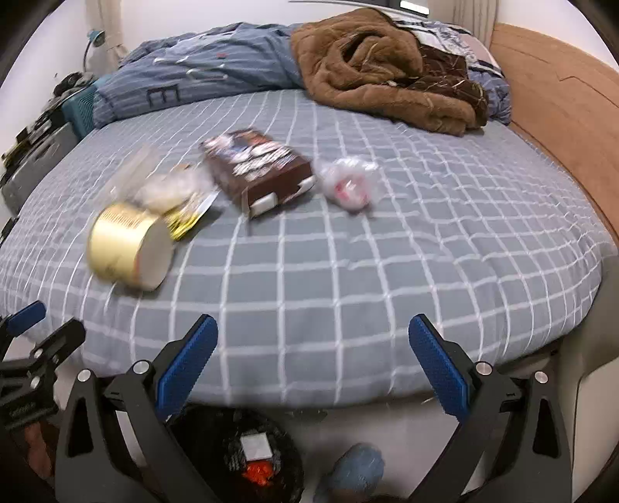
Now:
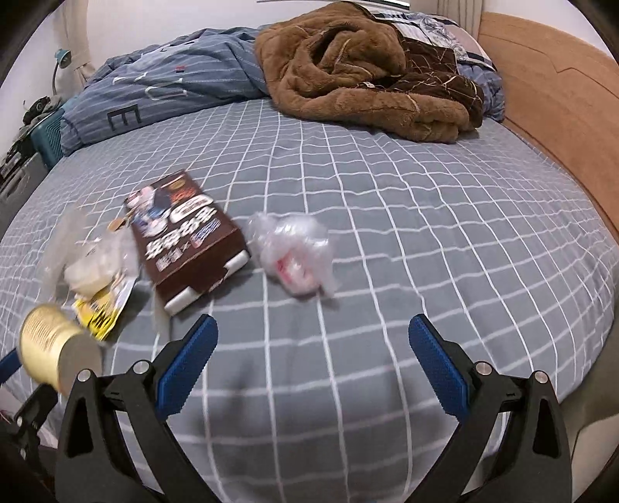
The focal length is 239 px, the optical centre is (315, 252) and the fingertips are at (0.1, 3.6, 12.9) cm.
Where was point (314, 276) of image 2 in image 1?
[366, 194]
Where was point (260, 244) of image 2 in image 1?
[323, 175]
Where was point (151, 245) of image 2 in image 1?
[238, 167]
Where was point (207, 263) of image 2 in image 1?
[287, 180]
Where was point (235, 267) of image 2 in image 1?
[305, 187]
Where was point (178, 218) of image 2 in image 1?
[259, 152]
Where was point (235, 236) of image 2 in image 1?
[307, 165]
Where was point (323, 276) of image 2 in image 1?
[372, 195]
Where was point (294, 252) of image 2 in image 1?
[351, 178]
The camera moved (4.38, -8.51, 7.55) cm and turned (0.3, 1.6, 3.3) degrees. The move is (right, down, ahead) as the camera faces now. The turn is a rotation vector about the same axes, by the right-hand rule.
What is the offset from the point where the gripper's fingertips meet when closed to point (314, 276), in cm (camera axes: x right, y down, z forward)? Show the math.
In image 1: (366, 194)
Lens distortion: small
Without the rotation = (366, 194) rotated by (-0.3, -1.6, -3.3) degrees = (356, 193)
Disparity in y = 193 - 276 = -83 px
Pixels from centre = 193 - 252 = -59 px
Depth = (focal length * move down - pixels from centre * move ahead) / disparity = (239 * (-8.51) - (-59) * 7.55) / (-83) = (-2033.89 - (-445.45)) / (-83) = -1588.44 / (-83) = 19.1 cm
Right of the camera = (x - centre x) * depth / focal length = (314 - 315) * 19.1 / 239 = -0.1 cm
Down from the camera = (y - centre y) * depth / focal length = (276 - 252) * 19.1 / 239 = 1.9 cm
From the fingertips = (right, down, depth) - fingertips = (-0.1, 1.9, 19.1) - (0.1, 3.6, 12.9) = (-0.2, -1.7, 6.2) cm
If I closed now, would that point be between the fingertips? no
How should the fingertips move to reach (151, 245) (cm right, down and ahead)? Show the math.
In image 1: (238, 167)
Lens distortion: too large to triangulate
Depth: about 17.5 cm
Right of the camera: about -14.5 cm
Down from the camera: about -0.6 cm
From the fingertips = (right, down, depth) - fingertips = (-14.5, -0.6, 17.5) - (0.1, 3.6, 12.9) = (-14.6, -4.2, 4.6) cm
If I closed now, would that point be between the fingertips? no
